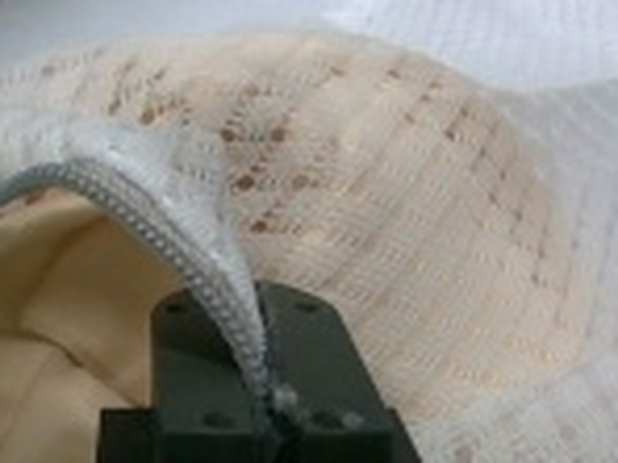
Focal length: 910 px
[request] The spot at x=590, y=239 nearer to the lens than the spot at x=85, y=306? Yes or no?
[reply] no
[request] How far from the camera would you say the spot at x=373, y=427 is in millimetres? Leave out the unit.
[reply] 80
[request] Tell me how far into the scene the spot at x=252, y=456 sits, measured from the camera. Report lengths in millimetres. Leave out the unit.
[reply] 79
[request] Checking: how far is the spot at x=599, y=152 from my camera right now in millimetres? Leave out the unit.
[reply] 247
[request] Answer this for the image: the spot at x=611, y=277 closer to the camera than the spot at x=553, y=385? Yes or no?
[reply] no
